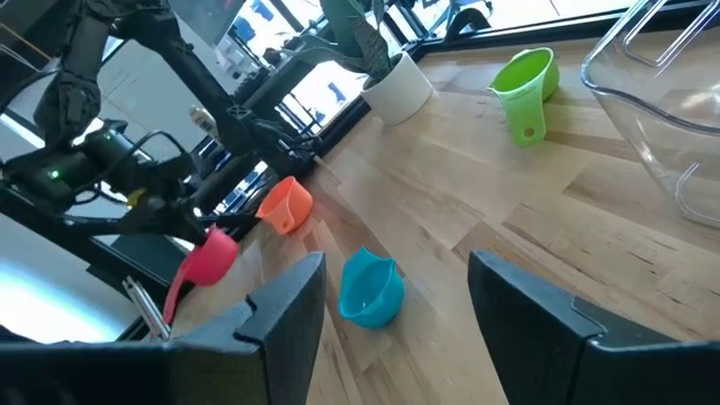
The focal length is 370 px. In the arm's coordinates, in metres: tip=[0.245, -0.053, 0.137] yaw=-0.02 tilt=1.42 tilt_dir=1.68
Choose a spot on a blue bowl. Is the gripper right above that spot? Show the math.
Blue bowl: at (361, 294)
Where the gripper would land: below the picture
Gap right in the picture ~ -0.124 m
Gap up in the picture ~ 0.159 m
Picture right, in the arm's axes = (cos(yaw), sin(yaw)) = (cos(-0.02), sin(-0.02)) = (1.000, -0.020)
Picture up, in the arm's axes = (-sin(yaw), cos(yaw)) = (0.020, 1.000)
Move = gap right * picture right + gap up * picture up = -0.124 * (1.000, -0.020) + 0.159 * (0.020, 1.000) = (-0.121, 0.161) m
New position = tip + move = (0.245, -0.053) + (-0.121, 0.161) = (0.124, 0.108) m
Distance to move = sqrt((-0.121)**2 + 0.161**2) = 0.201 m
Lined up (within 0.02 m)? 0.201 >= 0.02, so no
